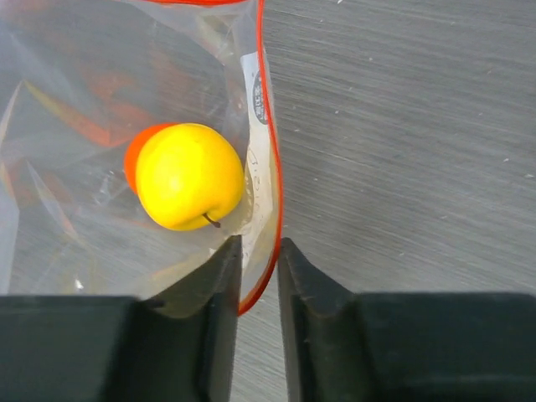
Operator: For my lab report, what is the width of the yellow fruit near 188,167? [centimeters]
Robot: about 8.0 cm
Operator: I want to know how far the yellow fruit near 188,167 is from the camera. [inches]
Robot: about 9.1 in
